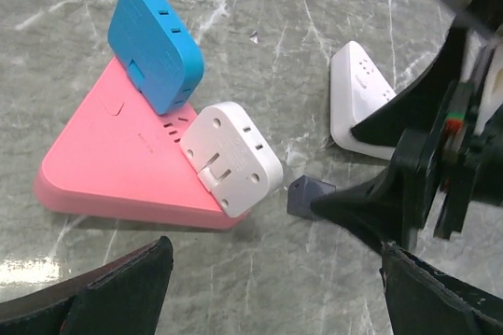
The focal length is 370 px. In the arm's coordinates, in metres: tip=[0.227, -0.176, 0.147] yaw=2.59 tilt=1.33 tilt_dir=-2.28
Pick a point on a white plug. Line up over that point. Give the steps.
White plug: at (223, 146)
Going straight down, the gripper lands at: (181, 294)
Offset right in the image ≈ -0.006 m (as if seen from straight overhead; perspective puts the point's pixel right of the landing spot)
Offset up in the image ≈ 0.078 m
Image right, in the arm's axes = (cos(yaw), sin(yaw)) = (cos(2.59), sin(2.59)) = (-0.852, 0.524)
Image up, in the arm's axes = (-sin(yaw), cos(yaw)) = (-0.524, -0.852)
Move = offset right × image right + offset up × image up = -0.006 × (-0.852, 0.524) + 0.078 × (-0.524, -0.852) = (-0.036, -0.070) m
New position = tip + move = (0.227, -0.176) + (-0.036, -0.070) = (0.191, -0.246) m
Distance to move = √((-0.036)² + (-0.070)²) = 0.079 m
Lined up before moving (within 0.02 m)? 0.079 ≥ 0.02, so no
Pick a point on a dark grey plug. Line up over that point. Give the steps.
Dark grey plug: at (306, 189)
Going straight down, the gripper lands at: (181, 294)
Offset right in the image ≈ 0.084 m
Offset up in the image ≈ 0.090 m
Image right, in the arm's axes = (cos(yaw), sin(yaw)) = (cos(2.59), sin(2.59)) = (-0.852, 0.524)
Image up, in the arm's axes = (-sin(yaw), cos(yaw)) = (-0.524, -0.852)
Move = offset right × image right + offset up × image up = 0.084 × (-0.852, 0.524) + 0.090 × (-0.524, -0.852) = (-0.119, -0.033) m
New position = tip + move = (0.227, -0.176) + (-0.119, -0.033) = (0.108, -0.209) m
Distance to move = √((-0.119)² + (-0.033)²) = 0.123 m
Lined up before moving (within 0.02 m)? 0.123 ≥ 0.02, so no
